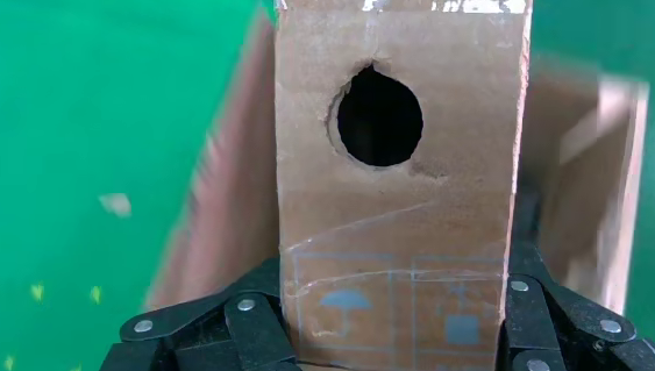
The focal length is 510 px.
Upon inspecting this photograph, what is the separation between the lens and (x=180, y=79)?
0.552 meters

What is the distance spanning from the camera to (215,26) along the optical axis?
55.5 cm

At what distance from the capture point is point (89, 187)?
21.63 inches

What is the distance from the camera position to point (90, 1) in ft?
1.878

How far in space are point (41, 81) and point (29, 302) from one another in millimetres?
228

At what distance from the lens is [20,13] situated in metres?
0.579

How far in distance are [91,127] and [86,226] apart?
102 millimetres

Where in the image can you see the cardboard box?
(401, 200)

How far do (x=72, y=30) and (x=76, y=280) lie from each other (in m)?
0.260

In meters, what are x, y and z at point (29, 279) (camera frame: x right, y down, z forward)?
(-0.300, 0.097, 0.545)

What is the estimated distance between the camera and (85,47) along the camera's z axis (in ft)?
1.862

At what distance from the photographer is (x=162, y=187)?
1.775 ft

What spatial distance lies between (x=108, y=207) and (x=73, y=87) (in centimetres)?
13.1

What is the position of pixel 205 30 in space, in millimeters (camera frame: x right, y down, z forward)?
(-125, -160, 555)

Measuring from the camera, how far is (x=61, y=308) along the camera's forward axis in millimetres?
539
